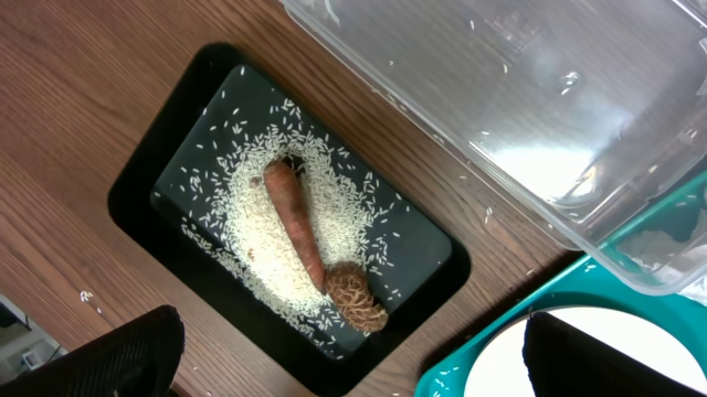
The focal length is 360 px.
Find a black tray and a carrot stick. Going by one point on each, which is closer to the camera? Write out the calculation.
Black tray: pixel (150, 207), depth ≈ 34.6 cm
Carrot stick: pixel (281, 181), depth ≈ 29.6 cm
Depths: 29.6 < 34.6
Answer: carrot stick
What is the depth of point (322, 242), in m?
0.323
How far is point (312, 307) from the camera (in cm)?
33.8
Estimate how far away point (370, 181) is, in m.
0.308
